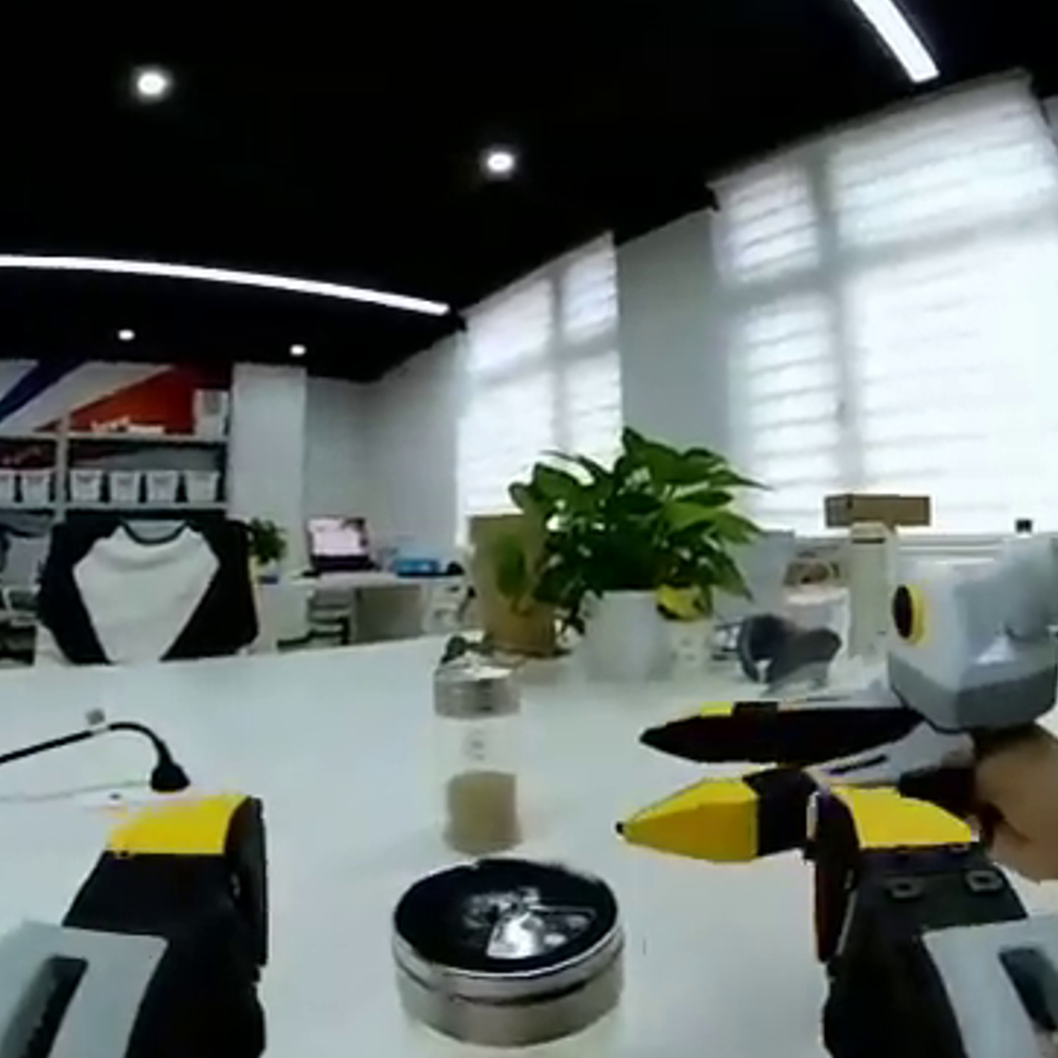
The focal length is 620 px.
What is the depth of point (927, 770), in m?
0.17
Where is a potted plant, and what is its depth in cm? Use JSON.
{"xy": [647, 524], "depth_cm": 85.1}
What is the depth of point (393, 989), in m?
0.22
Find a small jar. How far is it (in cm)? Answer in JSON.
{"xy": [477, 691], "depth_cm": 36.3}
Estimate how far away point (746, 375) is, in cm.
253.2
